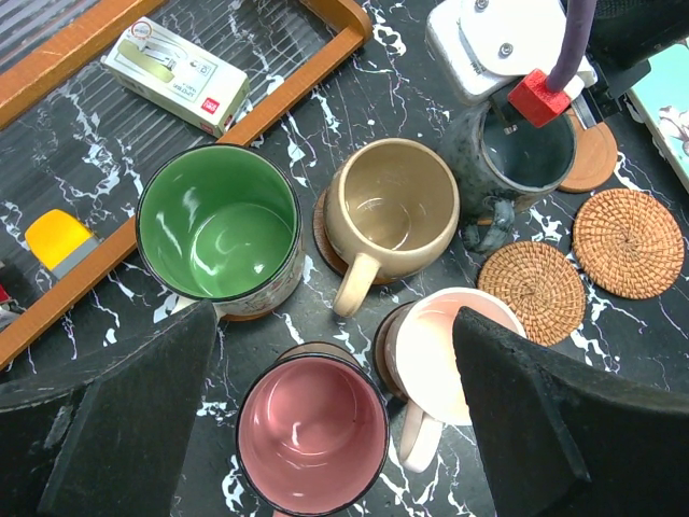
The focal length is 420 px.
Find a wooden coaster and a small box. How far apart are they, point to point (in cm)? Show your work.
Wooden coaster: at (628, 245), depth ≈ 39.1 cm
Small box: at (154, 61), depth ≈ 36.2 cm
Offset in the image plane ≈ 45.8 cm
Depth offset = 39.1 - 36.2 = 2.9 cm
Total distance = √(offset in the image plane² + depth offset²) = √(45.8² + 2.9²) = 45.9 cm
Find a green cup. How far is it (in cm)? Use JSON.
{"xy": [219, 214], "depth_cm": 35.7}
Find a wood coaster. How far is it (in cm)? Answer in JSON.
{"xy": [379, 339], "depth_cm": 36.3}
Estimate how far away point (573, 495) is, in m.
0.073
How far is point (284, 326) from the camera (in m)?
0.366
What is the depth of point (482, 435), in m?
0.117
